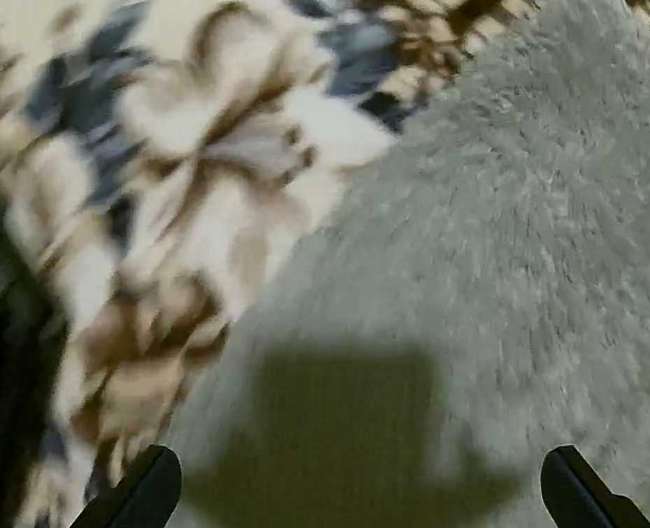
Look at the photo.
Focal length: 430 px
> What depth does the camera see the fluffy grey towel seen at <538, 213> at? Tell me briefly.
That's 7.8 in.
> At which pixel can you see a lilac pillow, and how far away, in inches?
This photo doesn't show any lilac pillow.
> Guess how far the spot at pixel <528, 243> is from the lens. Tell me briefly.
Depth: 7.8 in.
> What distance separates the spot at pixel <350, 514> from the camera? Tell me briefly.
Depth: 7.6 in.
